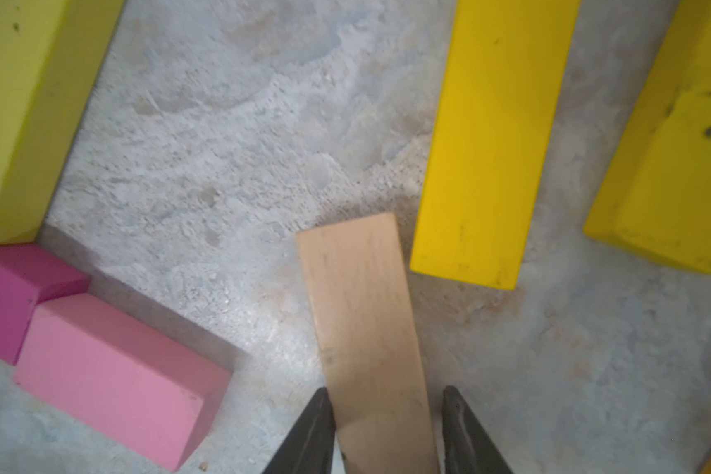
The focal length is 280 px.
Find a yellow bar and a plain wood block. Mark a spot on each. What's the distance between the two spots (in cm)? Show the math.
Yellow bar: pixel (516, 16), depth ≈ 7.2 cm
Plain wood block: pixel (373, 369), depth ≈ 8.2 cm
Offset across the image ≈ 9.7 cm
Depth offset = 8.2 − 7.2 = 1.0 cm
Total distance = √(offset across the image² + depth offset²) = √(9.7² + 1.0²) = 9.8 cm
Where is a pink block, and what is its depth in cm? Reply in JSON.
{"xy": [97, 364], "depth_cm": 8.9}
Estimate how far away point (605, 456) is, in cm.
9.6
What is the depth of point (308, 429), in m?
0.074
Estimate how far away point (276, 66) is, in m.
0.091
